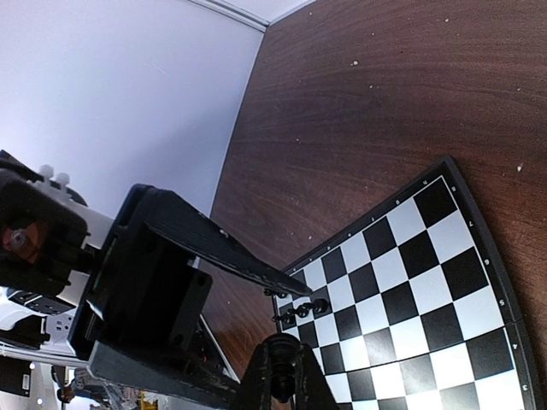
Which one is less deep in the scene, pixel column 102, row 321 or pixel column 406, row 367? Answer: pixel column 102, row 321
